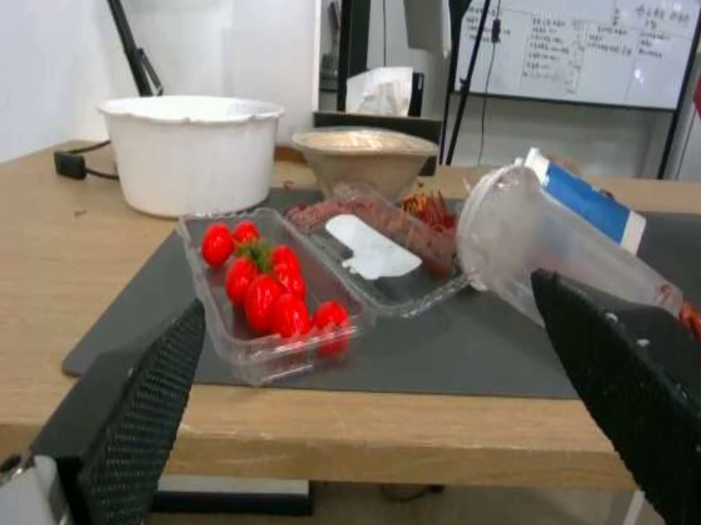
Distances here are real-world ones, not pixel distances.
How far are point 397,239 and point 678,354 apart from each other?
302 mm

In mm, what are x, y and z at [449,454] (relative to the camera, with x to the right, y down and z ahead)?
(51, 74, 211)

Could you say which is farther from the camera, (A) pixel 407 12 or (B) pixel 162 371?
(A) pixel 407 12

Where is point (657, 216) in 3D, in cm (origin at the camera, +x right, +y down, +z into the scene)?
(43.6, -4.9, 59.1)

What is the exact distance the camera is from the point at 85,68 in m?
0.738

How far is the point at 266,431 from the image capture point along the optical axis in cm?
20.6

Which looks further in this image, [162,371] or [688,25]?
[688,25]

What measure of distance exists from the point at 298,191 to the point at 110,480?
515mm

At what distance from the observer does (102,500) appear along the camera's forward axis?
0.232ft

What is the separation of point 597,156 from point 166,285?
3408 mm

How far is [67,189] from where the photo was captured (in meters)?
0.518

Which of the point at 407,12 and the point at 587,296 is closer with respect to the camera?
the point at 587,296

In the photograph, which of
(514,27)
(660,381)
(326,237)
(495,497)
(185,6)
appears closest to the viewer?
(660,381)

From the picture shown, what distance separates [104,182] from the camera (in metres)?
0.553

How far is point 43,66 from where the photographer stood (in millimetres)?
730

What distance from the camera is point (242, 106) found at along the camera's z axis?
23.35 inches

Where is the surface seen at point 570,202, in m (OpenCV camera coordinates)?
(0.204, -0.042, 0.385)

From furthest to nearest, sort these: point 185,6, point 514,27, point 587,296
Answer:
point 514,27 → point 185,6 → point 587,296

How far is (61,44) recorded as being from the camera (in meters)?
0.724

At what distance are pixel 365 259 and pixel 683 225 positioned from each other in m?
0.482

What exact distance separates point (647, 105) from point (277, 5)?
2911mm

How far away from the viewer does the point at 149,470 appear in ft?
0.287
